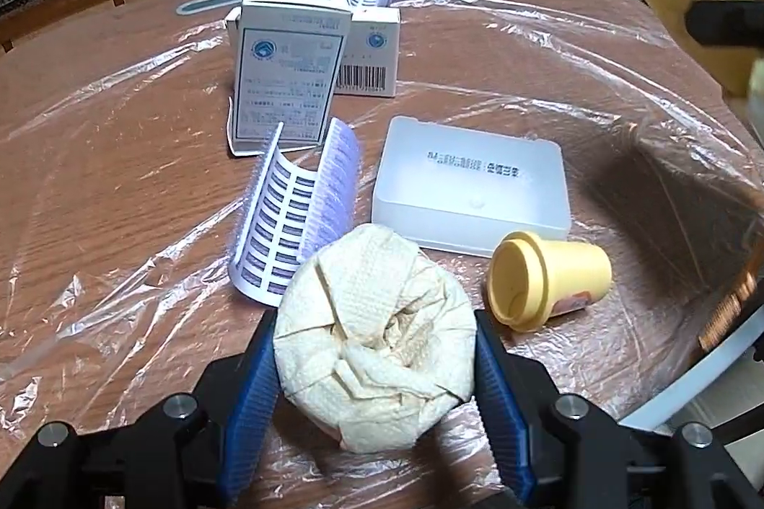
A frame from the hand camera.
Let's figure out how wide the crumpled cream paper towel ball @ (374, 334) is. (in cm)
5.0 centimetres
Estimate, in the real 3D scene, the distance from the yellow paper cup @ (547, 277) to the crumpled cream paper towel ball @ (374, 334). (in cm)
6.6 centimetres
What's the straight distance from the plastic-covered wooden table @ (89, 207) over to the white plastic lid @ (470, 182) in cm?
17.8 centimetres
